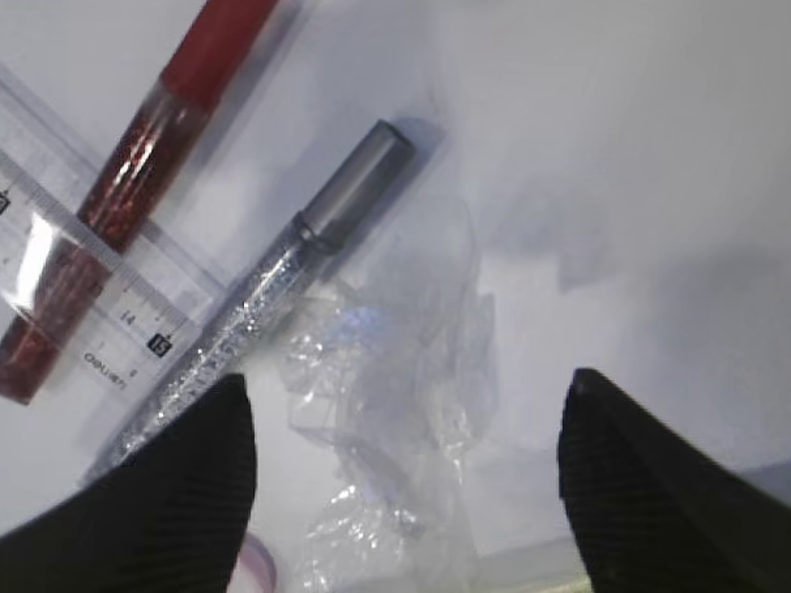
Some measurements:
I need the distance between the fingertips and the sheet seen at (383,359). Answer in centimeters. Leave out the unit. 5.2
